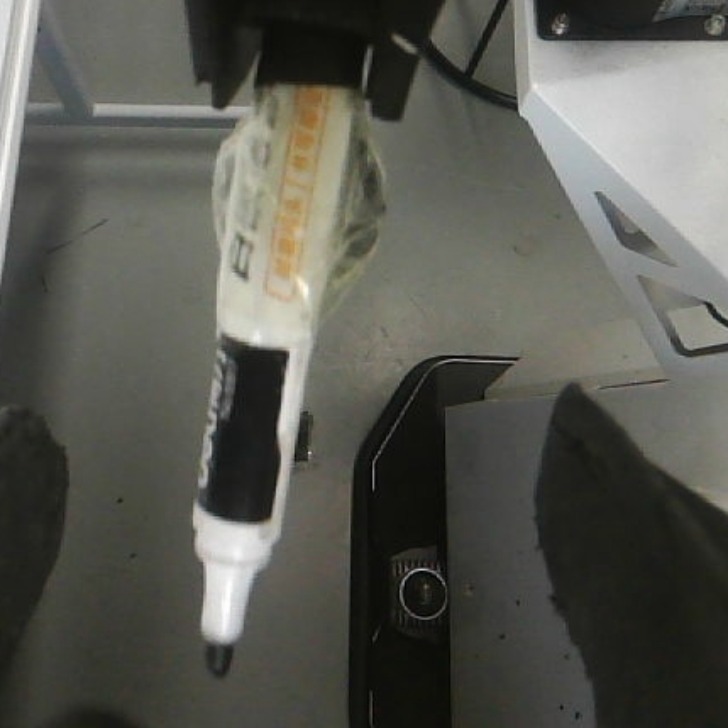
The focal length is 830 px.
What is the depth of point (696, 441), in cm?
51.8
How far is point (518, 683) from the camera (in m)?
0.678
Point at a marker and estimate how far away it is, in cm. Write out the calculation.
Location: (283, 173)
Opposite edges: (205, 641), (298, 87)
Span in pixels = sqrt((298 - 205)**2 + (641 - 87)**2) = 562 px
Real span ~ 8.8 cm
Distance from the camera = focal length * real span / span in pixels = 830 * 8.8 / 562 = 13.0 cm
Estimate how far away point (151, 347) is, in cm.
111.8
